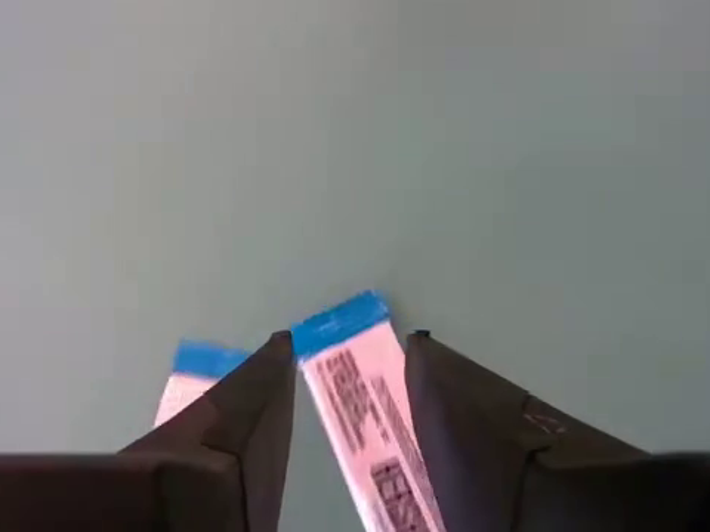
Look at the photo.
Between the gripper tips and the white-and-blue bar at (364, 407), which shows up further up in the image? The gripper tips
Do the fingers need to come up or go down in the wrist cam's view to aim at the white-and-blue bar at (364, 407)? Down
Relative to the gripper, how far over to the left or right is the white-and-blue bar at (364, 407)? 0.6 centimetres to the right
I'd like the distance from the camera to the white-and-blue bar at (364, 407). About 13.4 centimetres
